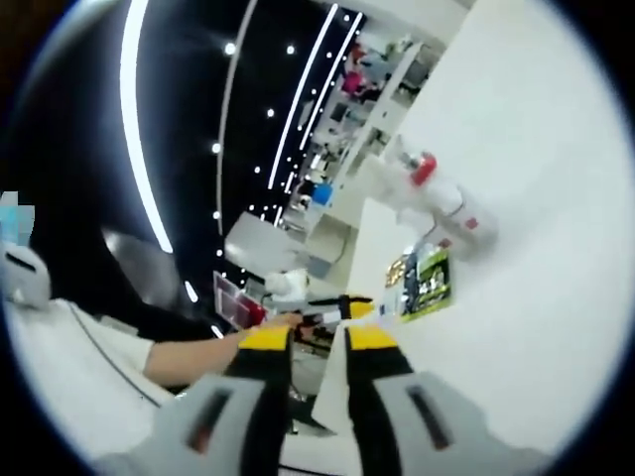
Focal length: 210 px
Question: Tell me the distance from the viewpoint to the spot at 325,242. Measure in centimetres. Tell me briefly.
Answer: From the viewpoint of this photo, the spot at 325,242 is 385 centimetres away.

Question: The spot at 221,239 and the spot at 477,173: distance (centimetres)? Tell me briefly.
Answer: The straight-line distance between the spot at 221,239 and the spot at 477,173 is 510 centimetres.

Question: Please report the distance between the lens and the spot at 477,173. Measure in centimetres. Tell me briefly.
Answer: Along the camera's viewing axis, the spot at 477,173 is 26 centimetres out.

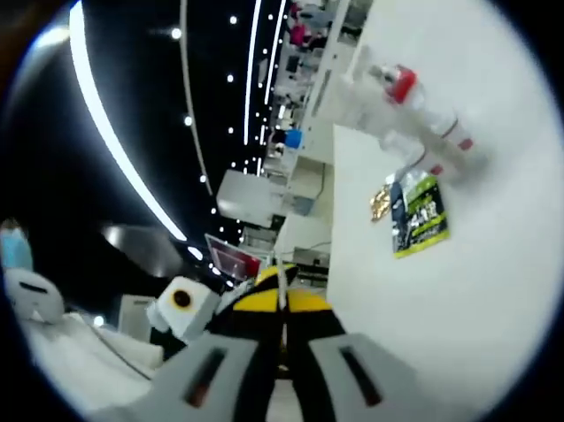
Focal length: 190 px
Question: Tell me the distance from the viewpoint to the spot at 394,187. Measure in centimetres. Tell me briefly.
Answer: From the viewpoint of this photo, the spot at 394,187 is 29 centimetres away.

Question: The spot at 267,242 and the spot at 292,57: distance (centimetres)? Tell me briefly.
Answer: The straight-line distance between the spot at 267,242 and the spot at 292,57 is 547 centimetres.

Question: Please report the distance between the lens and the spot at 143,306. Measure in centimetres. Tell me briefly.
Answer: Along the camera's viewing axis, the spot at 143,306 is 188 centimetres out.

